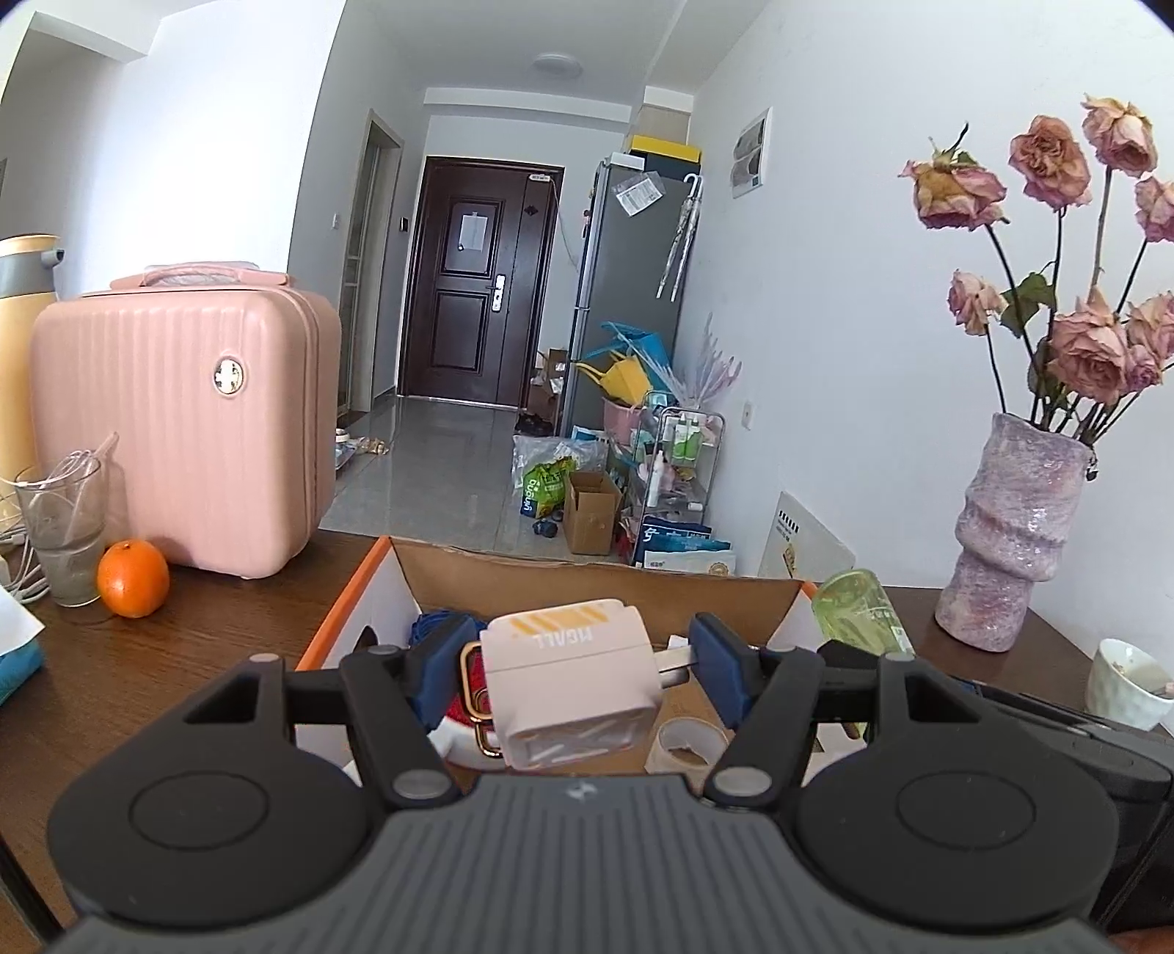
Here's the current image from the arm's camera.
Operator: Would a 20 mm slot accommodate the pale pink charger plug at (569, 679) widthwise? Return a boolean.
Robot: False
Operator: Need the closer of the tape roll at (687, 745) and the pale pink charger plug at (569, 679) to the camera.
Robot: The pale pink charger plug
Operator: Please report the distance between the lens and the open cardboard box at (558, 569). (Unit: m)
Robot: 0.393 m
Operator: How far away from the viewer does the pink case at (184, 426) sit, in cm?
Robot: 33.3 cm
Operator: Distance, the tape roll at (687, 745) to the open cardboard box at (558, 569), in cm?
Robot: 15.8 cm
